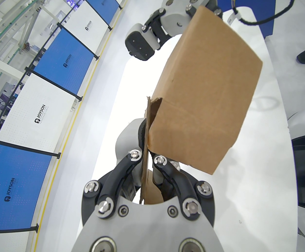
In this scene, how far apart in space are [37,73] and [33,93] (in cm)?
40.7

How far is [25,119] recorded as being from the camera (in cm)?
179.0

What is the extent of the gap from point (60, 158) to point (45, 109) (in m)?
0.97

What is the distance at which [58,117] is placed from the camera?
7.273ft

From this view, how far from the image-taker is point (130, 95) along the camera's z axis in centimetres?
53.8

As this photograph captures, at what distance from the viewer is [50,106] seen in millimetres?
2122

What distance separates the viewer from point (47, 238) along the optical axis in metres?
1.44

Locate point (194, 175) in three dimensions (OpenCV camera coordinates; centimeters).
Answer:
(10.0, 11.7, 27.7)

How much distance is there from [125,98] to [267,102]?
1.625 ft

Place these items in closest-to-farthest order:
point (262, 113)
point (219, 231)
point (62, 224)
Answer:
point (219, 231), point (262, 113), point (62, 224)

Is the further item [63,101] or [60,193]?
[63,101]

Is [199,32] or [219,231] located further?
[219,231]

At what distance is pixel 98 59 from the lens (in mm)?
3070

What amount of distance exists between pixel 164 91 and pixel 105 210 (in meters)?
0.08

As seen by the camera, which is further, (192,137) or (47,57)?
(47,57)

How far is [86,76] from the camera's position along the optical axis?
2771 mm

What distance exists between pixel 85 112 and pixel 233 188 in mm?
2545

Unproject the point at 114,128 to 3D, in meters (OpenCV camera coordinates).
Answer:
(-0.170, 0.010, 0.513)

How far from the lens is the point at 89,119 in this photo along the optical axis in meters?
2.03

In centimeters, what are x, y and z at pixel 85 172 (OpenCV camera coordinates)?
(-92.3, 64.5, 152.7)

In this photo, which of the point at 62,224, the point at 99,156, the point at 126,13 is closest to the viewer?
the point at 99,156

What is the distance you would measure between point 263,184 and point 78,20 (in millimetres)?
4207

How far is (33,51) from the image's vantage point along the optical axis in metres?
3.77
